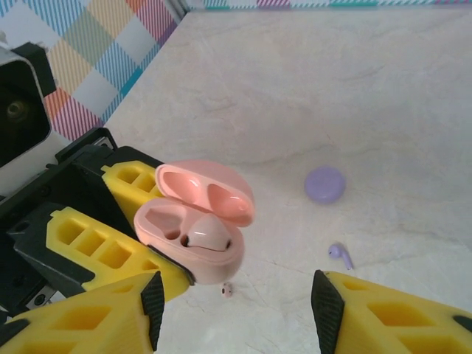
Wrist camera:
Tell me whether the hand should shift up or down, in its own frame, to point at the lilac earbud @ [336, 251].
down

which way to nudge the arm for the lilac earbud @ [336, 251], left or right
right

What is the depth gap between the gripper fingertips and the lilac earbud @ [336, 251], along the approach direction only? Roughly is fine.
8 in

